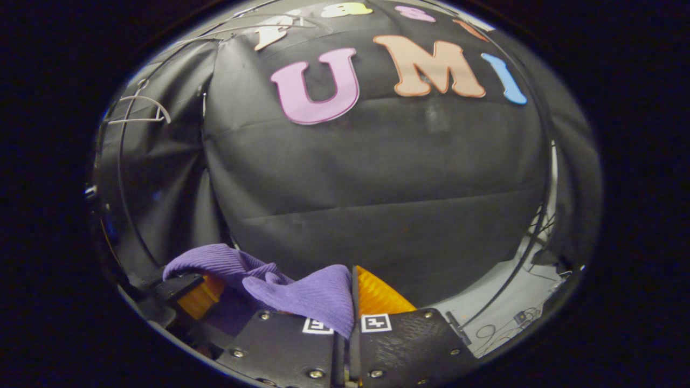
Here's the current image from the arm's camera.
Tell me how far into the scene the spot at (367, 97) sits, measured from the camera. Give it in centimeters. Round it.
~40 cm

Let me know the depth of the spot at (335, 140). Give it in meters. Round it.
~0.44 m

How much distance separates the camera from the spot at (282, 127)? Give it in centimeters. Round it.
~45 cm

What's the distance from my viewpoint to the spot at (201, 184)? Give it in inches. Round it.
~19 in

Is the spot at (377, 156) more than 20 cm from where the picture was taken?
Yes

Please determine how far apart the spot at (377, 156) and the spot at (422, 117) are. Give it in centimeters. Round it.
~19 cm

